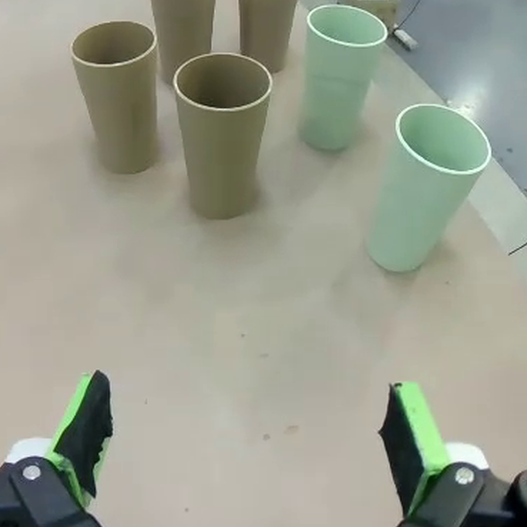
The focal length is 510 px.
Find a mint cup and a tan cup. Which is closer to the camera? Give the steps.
Mint cup: at (436, 177), depth ≈ 38.1 cm
Tan cup: at (116, 80), depth ≈ 46.8 cm
Comparison: 38.1 < 46.8
Closer to the camera: mint cup
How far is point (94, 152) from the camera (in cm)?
61.1
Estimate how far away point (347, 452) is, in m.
0.39
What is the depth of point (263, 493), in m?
0.37
